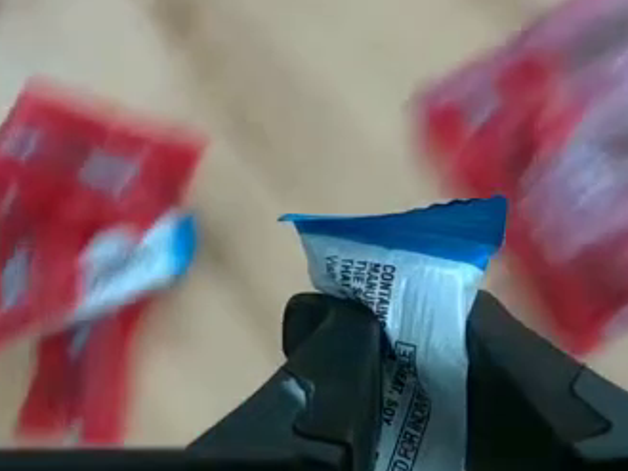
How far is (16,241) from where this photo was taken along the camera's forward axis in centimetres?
28.3

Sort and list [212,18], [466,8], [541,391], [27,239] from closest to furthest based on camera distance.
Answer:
[541,391] → [466,8] → [27,239] → [212,18]

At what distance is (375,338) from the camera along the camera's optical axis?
0.276 feet

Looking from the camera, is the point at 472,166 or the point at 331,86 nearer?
the point at 472,166

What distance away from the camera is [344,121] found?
26.7cm

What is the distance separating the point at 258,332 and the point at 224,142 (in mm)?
88

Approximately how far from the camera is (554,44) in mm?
238

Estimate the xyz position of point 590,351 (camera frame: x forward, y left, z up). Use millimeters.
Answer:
(214, -98, -41)

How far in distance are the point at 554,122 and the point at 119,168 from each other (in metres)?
0.190

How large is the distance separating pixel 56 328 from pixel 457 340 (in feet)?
0.756

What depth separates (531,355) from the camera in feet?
0.252

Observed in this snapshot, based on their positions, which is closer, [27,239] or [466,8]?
[466,8]

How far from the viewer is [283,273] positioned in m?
0.260

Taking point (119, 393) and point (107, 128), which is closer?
point (119, 393)

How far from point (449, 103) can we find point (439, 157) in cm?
2.3

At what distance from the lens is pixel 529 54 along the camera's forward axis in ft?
0.790

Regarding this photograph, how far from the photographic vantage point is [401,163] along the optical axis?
0.254 metres

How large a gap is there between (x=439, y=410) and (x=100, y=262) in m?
0.207

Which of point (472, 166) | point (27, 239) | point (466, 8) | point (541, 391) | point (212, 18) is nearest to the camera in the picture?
point (541, 391)

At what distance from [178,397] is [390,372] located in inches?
7.45

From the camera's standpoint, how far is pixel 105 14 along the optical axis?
325mm

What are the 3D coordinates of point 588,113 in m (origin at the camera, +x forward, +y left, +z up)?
(0.221, -0.102, 0.045)

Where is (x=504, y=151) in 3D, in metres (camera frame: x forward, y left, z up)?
(0.233, -0.074, 0.032)
